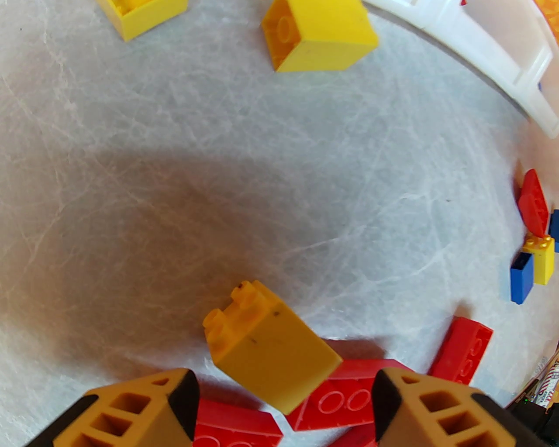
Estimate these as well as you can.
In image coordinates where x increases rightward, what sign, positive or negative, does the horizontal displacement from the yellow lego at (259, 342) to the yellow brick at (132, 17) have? negative
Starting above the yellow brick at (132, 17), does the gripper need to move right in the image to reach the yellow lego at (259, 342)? yes
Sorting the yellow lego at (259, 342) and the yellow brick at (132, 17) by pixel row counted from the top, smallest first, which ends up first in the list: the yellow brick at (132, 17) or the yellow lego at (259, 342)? the yellow brick
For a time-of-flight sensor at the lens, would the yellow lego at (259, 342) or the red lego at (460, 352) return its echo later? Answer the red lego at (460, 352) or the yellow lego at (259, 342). the red lego
